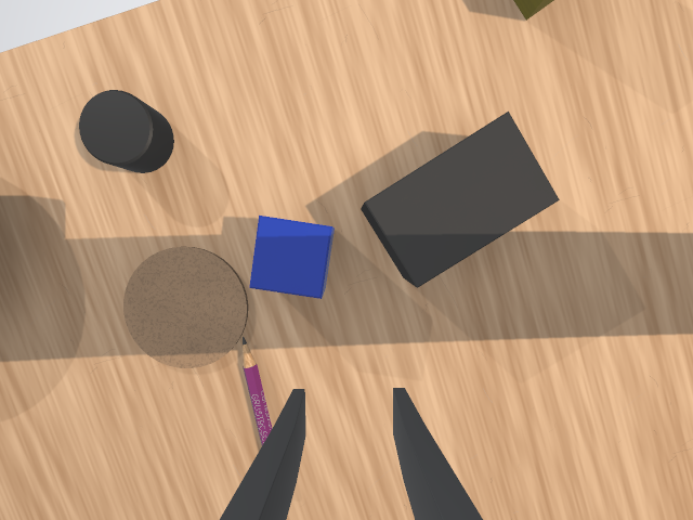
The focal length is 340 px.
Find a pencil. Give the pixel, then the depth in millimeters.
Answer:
[256, 393], 243 millimeters

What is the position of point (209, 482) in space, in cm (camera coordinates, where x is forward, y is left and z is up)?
(25.8, 10.5, -17.1)

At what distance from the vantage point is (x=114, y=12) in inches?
41.00

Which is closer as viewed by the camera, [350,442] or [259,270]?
[259,270]

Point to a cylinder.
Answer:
[126, 132]

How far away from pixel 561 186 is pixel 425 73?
128 mm

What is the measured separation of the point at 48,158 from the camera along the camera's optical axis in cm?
24.0

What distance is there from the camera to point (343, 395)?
25.3 cm

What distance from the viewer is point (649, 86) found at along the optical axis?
23.8 cm

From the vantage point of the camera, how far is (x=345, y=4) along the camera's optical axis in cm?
23.3

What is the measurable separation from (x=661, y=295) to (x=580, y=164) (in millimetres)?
115

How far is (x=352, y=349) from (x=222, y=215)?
5.40 inches

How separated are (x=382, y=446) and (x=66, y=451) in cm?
24.1

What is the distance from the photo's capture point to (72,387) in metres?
0.25

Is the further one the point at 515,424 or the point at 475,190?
the point at 515,424

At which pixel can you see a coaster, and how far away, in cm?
(185,307), 24.4 cm

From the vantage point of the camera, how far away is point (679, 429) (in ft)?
0.84

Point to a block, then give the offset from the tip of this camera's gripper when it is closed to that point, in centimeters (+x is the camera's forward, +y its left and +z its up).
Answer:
(291,257), offset (8.7, 3.4, 5.3)

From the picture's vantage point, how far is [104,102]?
8.25 inches

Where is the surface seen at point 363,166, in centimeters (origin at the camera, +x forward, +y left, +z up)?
(24.1, -1.2, 6.7)

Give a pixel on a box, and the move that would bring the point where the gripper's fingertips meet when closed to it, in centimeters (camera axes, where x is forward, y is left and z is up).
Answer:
(459, 202), offset (8.0, -6.4, 8.5)
